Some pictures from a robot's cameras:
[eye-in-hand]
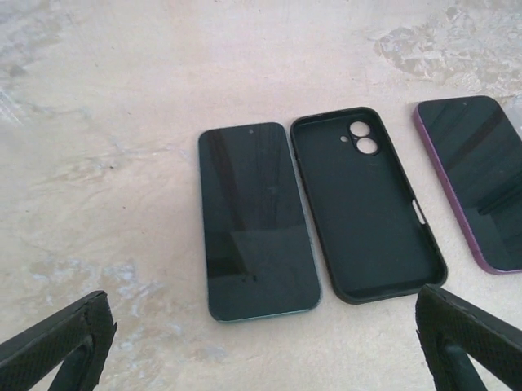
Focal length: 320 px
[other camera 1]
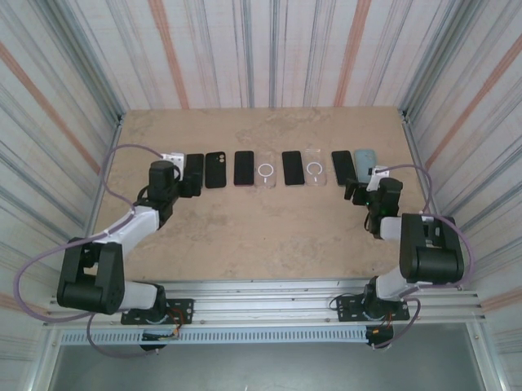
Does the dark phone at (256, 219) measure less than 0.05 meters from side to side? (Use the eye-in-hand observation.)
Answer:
Nope
